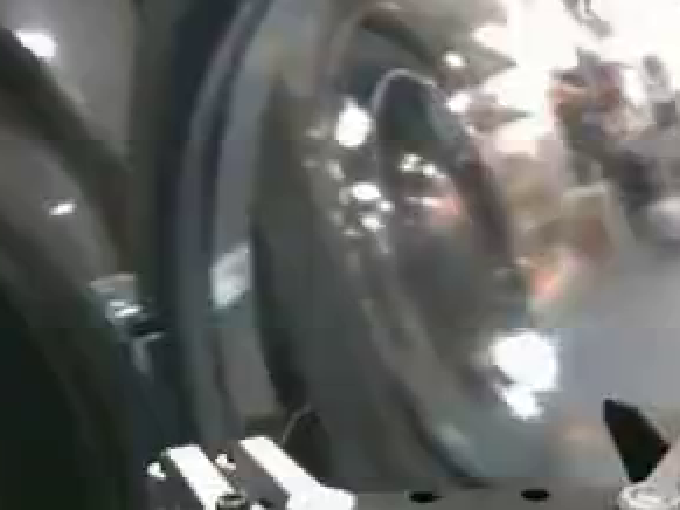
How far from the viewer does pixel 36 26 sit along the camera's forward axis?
0.47 metres

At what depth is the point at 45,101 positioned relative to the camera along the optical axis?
0.47 m

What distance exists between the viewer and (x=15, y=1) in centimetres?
46.2

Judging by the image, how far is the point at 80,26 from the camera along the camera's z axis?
50.7cm
